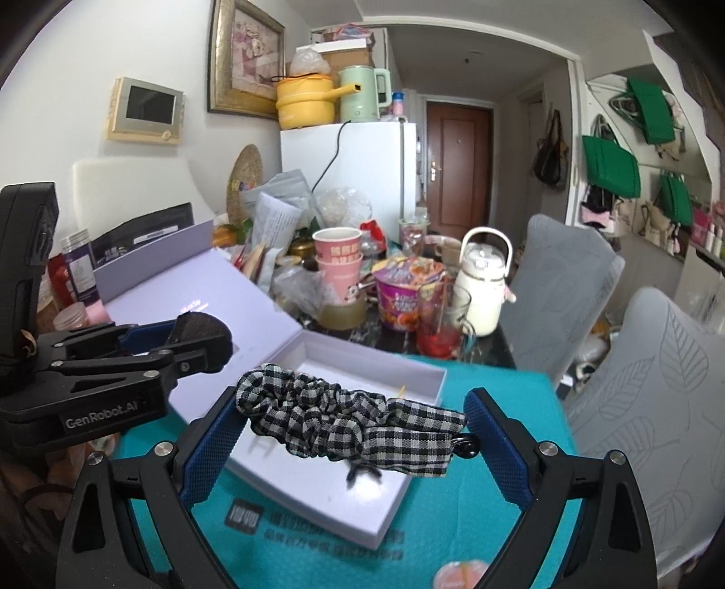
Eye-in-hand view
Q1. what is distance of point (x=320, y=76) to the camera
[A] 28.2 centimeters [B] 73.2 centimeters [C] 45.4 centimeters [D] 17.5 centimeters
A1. [B]

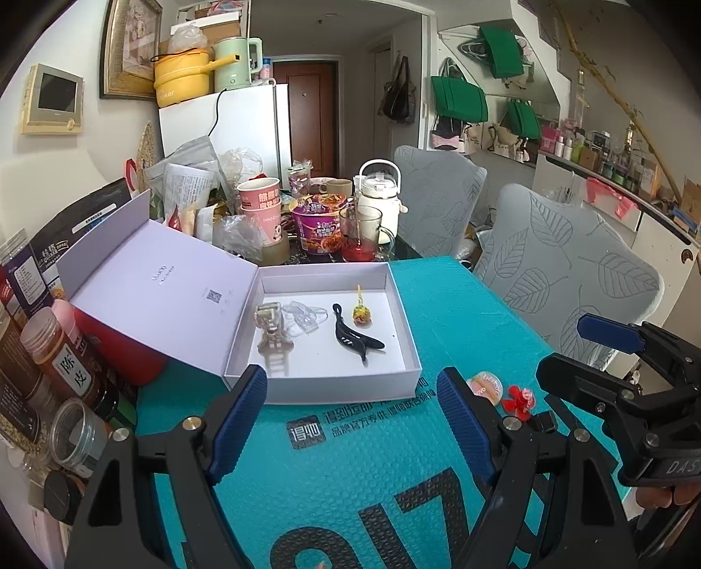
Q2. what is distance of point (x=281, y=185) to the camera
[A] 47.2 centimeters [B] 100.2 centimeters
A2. [B]

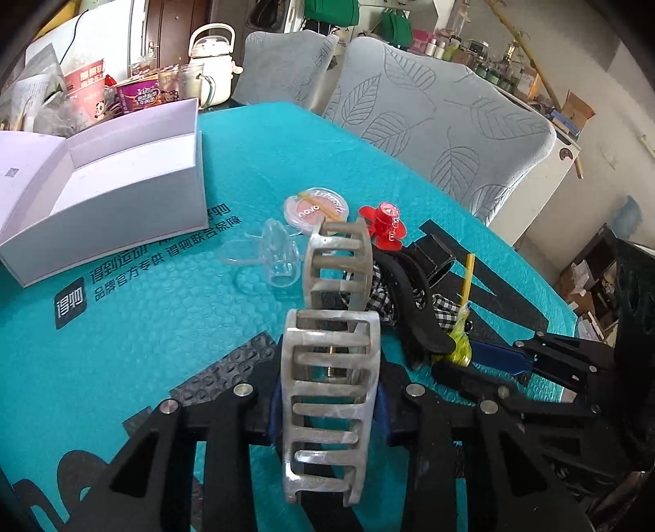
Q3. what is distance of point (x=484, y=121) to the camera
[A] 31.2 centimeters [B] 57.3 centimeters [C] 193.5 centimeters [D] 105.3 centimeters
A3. [A]

